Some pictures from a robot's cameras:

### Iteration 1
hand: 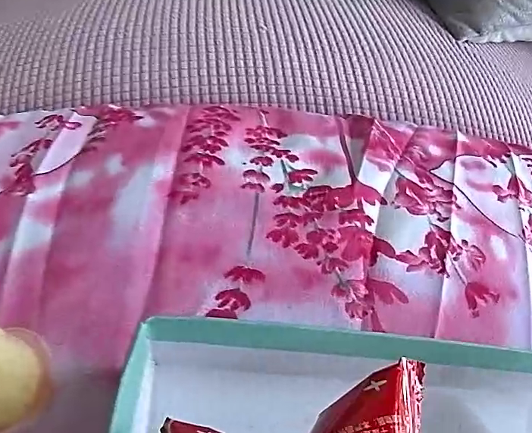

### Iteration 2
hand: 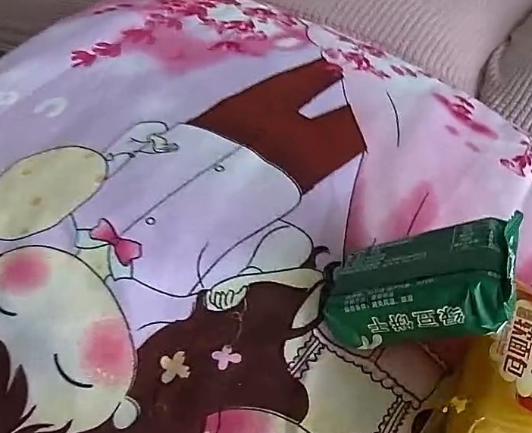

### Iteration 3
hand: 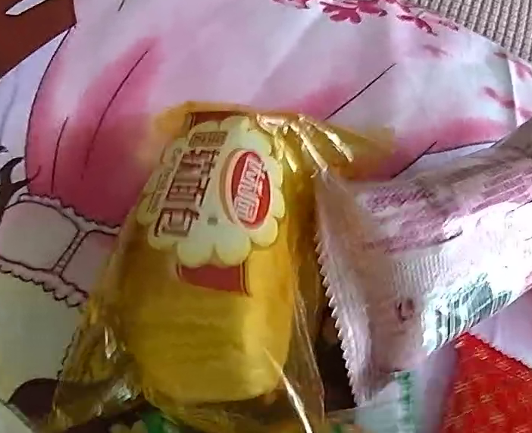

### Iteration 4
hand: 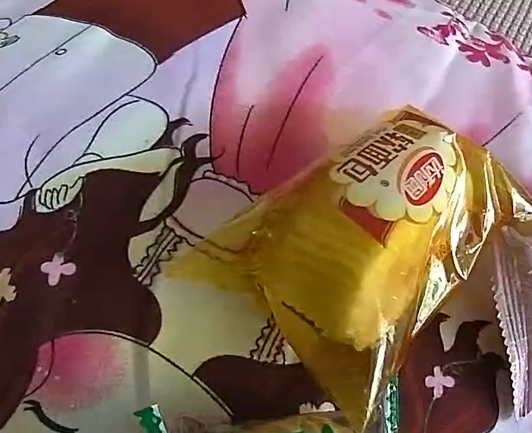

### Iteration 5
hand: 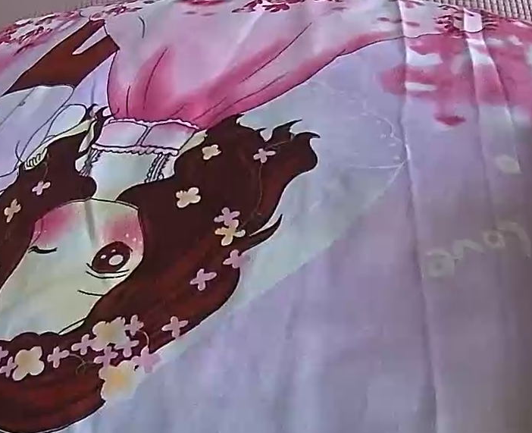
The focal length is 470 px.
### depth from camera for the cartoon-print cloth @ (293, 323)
about 17.7 cm

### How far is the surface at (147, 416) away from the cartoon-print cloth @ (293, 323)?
about 6.7 cm

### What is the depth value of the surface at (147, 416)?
about 15.9 cm

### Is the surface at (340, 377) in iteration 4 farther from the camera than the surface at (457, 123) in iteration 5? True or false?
false

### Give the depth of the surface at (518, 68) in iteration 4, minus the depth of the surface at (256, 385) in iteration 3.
14.7 cm

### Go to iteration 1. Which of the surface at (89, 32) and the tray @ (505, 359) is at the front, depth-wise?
the tray @ (505, 359)

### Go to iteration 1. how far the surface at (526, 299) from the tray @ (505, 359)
about 7.4 cm

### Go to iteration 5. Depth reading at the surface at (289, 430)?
about 15.0 cm

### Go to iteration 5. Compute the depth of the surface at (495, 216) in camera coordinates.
about 20.2 cm

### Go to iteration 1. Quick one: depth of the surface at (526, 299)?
about 21.5 cm

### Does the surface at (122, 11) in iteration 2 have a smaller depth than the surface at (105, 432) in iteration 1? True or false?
false

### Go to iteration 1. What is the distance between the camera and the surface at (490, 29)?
about 39.3 cm

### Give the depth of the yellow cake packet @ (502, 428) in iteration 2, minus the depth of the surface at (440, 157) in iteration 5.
-10.0 cm

